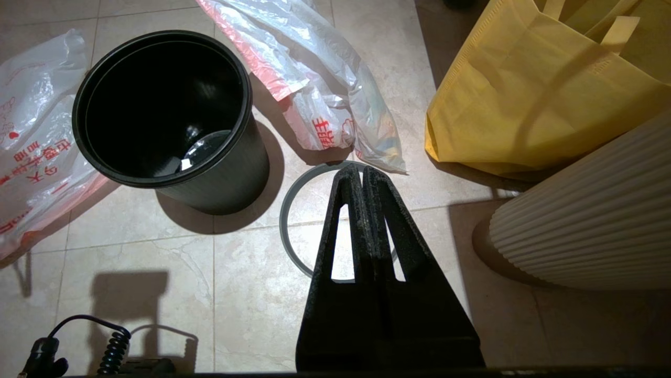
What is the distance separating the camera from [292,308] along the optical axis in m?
0.63

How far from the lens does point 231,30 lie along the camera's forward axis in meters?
0.52

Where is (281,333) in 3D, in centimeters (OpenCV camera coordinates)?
(-10.1, 26.6, 61.7)

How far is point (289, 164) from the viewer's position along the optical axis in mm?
723

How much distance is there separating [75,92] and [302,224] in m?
0.55

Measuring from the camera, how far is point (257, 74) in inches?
20.41

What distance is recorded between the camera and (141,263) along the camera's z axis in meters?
0.67

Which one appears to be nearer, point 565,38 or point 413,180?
point 565,38

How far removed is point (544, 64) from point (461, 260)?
0.38 m

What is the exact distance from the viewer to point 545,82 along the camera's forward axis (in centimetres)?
43.4

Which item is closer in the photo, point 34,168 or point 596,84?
point 596,84

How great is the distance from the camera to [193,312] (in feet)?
2.08

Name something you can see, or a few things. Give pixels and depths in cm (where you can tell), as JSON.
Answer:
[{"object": "hoop", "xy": [283, 220]}, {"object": "bin", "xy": [225, 178], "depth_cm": 52.1}, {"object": "full trash bag", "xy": [325, 88], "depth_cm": 59.9}]

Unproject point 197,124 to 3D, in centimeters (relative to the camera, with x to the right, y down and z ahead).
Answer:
(-29.2, -13.8, 70.2)

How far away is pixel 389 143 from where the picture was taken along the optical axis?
2.199ft

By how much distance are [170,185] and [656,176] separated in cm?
51.9

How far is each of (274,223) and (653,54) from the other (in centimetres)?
68.1

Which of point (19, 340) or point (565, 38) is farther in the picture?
point (19, 340)
